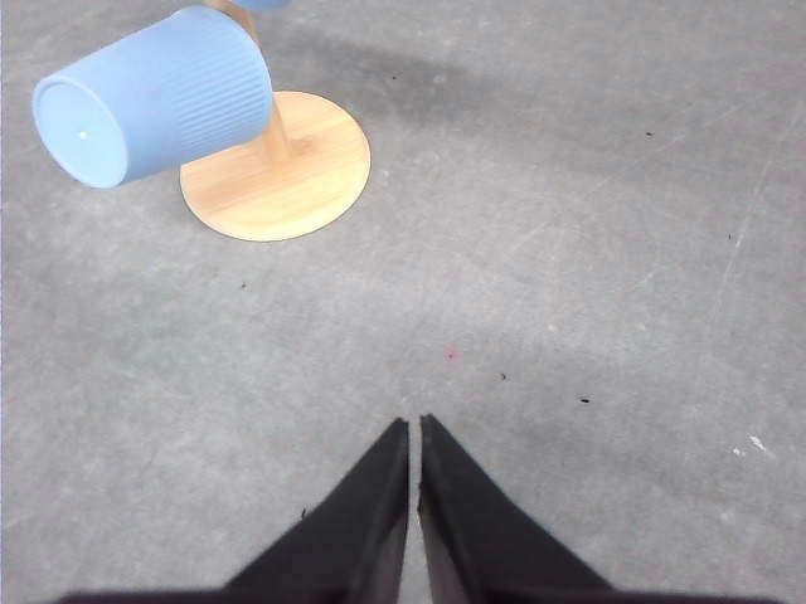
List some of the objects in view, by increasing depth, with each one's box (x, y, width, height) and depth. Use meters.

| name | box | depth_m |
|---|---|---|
| light blue cup | [33, 6, 239, 181] | 0.295 |
| wooden mug holder | [180, 0, 190, 242] | 0.452 |

